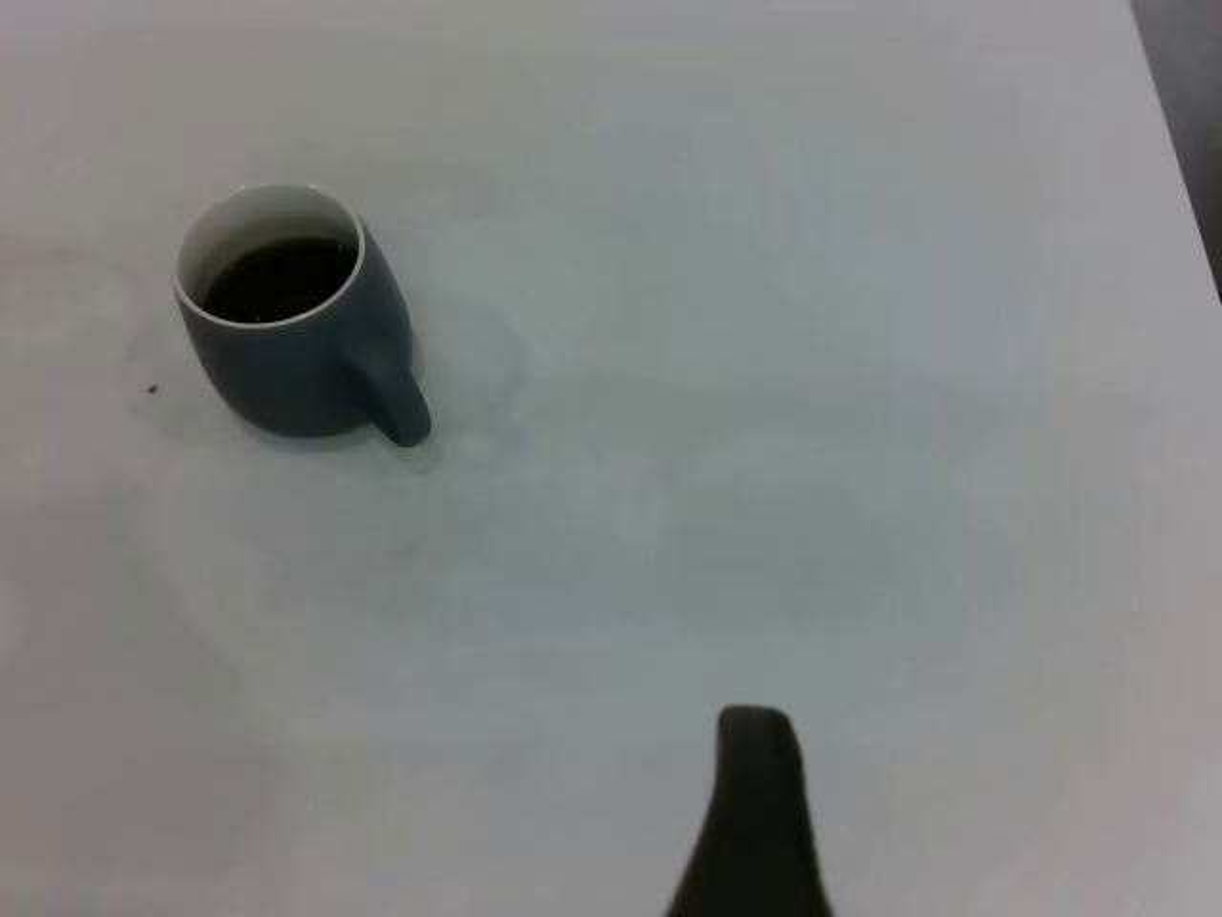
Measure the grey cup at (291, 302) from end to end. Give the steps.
Actual size ≈ 11.5 cm
Endpoints: (254, 189), (335, 434)
Size in the image = √((335 - 254)² + (434 - 189)²) = 258 px
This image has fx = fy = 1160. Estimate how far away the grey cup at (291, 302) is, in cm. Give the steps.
Distance = focal length × actual size / size in the image = 1160 × 11.5 / 258 = 51.7 cm
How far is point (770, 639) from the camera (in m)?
0.499
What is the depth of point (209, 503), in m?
0.529
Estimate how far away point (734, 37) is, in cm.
68.7
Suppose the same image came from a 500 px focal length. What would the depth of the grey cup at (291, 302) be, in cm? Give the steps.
Distance = focal length × actual size / size in the image = 500 × 11.5 / 258 = 22.3 cm
